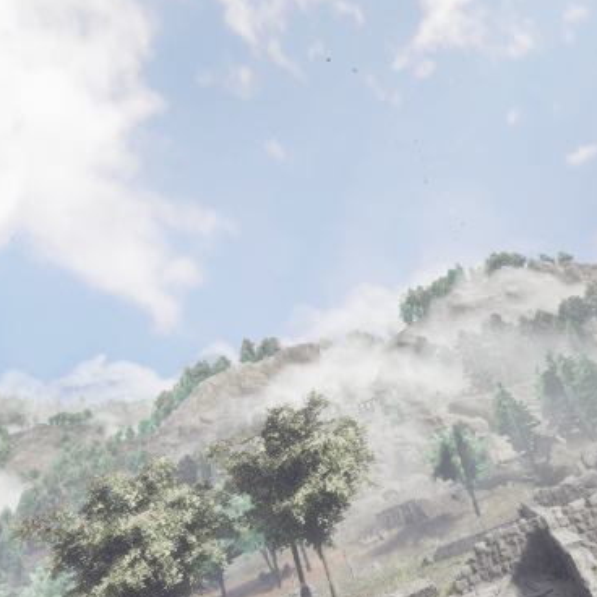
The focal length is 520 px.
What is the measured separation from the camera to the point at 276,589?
182 ft

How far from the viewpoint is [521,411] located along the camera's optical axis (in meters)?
59.5

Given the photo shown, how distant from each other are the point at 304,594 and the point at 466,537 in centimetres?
1084

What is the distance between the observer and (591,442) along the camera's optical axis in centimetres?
5237

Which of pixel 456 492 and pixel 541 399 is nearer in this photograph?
pixel 456 492

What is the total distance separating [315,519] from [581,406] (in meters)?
47.1

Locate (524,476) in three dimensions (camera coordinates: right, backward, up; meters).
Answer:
(25.73, -56.09, -20.38)

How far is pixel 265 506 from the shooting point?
29.5 m

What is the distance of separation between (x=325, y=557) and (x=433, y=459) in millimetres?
26525

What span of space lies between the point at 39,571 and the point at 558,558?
64.2 metres

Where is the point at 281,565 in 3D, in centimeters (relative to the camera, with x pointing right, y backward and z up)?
(-169, -6657, -3447)

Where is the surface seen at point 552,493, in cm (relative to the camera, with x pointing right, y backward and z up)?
(1593, -3083, -1238)

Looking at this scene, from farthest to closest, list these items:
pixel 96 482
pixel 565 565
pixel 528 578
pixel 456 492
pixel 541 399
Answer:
pixel 541 399 → pixel 456 492 → pixel 96 482 → pixel 528 578 → pixel 565 565

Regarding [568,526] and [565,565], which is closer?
[565,565]

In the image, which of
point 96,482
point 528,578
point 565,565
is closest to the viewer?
point 565,565

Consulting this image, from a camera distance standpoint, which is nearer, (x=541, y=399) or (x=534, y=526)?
(x=534, y=526)

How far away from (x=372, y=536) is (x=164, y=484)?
35.8 metres

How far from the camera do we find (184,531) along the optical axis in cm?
2624

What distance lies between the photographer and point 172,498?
88.5 feet

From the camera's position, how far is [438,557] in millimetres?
31013

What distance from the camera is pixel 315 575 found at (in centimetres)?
5508

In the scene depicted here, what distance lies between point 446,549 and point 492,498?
86.8 feet

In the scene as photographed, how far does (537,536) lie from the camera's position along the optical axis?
2213cm
